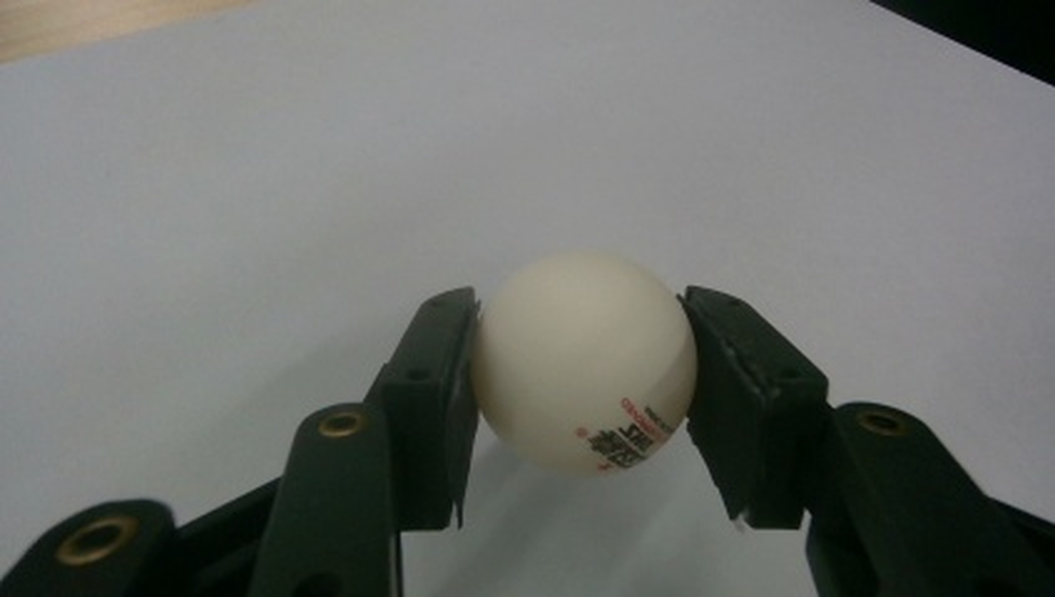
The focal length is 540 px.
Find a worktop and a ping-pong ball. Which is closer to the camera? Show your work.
Worktop: at (250, 187), depth ≈ 17.4 cm
Ping-pong ball: at (585, 361), depth ≈ 6.9 cm
Depths: 6.9 < 17.4
Closer to the camera: ping-pong ball
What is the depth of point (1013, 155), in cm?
23.8
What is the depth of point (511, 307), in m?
0.08
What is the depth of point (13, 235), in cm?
15.3
